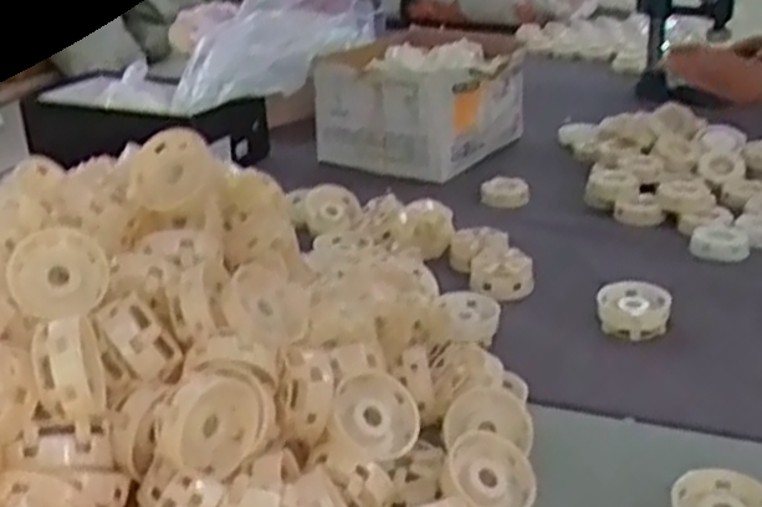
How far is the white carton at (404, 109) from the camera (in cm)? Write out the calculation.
Edge pixels: (314, 107), (522, 107)
Real size ≈ 30.1 cm
Apparent size = 522 − 314 = 208 px
Focal length ≈ 970 px
Distance = focal length × real size ÷ apparent size = 970 × 30.1 ÷ 208 = 140.4 cm
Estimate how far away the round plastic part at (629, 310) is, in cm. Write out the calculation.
Edge pixels: (597, 309), (671, 309)
Real size ≈ 7.2 cm
Apparent size = 671 − 597 = 74 px
Distance = focal length × real size ÷ apparent size = 970 × 7.2 ÷ 74 = 94.4 cm
